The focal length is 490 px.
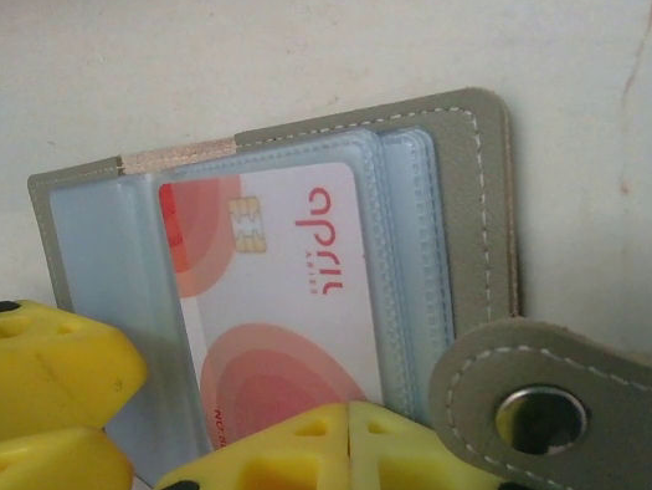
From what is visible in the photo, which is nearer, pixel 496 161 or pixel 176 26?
pixel 496 161

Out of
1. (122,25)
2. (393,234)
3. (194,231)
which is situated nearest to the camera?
(393,234)

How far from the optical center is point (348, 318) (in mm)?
89

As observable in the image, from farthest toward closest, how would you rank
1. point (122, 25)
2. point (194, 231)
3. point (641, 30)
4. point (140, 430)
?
point (140, 430) > point (122, 25) > point (194, 231) > point (641, 30)

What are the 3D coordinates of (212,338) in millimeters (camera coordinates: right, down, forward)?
(-26, 22, 114)

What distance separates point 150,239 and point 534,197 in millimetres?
92

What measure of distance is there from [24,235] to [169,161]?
0.11 m

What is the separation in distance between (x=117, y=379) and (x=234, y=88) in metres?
0.07

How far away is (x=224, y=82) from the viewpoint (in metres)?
0.11

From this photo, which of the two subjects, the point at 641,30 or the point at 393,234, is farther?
the point at 393,234

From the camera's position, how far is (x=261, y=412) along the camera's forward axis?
109 mm

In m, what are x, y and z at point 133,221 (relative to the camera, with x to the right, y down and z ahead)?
(-0.050, -0.006, 0.129)

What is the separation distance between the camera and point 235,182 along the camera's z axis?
9.8cm

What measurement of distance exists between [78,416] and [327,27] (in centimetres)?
10.3

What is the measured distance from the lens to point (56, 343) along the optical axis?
0.11 meters

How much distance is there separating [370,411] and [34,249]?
16.5cm

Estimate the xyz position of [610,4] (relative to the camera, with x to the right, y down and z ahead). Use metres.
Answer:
(0.037, -0.032, 0.063)

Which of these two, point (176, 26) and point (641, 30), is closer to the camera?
point (641, 30)

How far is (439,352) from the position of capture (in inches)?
3.18

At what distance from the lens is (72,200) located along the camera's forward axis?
0.15m

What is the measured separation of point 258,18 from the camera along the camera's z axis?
100 mm

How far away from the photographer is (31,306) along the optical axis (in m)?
0.13

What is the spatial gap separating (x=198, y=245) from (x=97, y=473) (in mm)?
48
